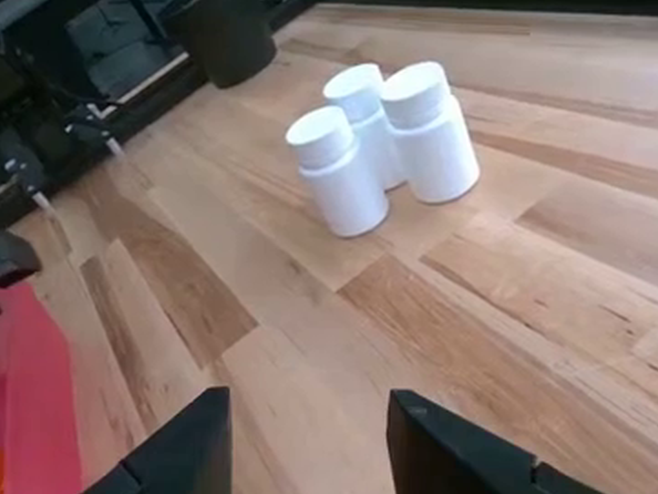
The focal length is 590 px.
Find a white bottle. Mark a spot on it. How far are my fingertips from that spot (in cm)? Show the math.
Where the fingertips would meet: at (317, 407), depth ≈ 10.9 cm
White bottle: at (423, 110), depth ≈ 31.3 cm
Ahead = object depth - fingertip depth = 31.3 - 10.9 = 20.4 cm
Right of the fingertips ≈ 7.6 cm
Down from the fingertips ≈ -12.3 cm
Distance = sqrt(ahead^2 + right^2 + down^2) = sqrt(20.4^2 + 7.6^2 + (-12.3)^2) = 25.0 cm
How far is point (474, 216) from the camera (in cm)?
32.9
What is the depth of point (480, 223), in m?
0.323
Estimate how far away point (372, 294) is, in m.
0.325
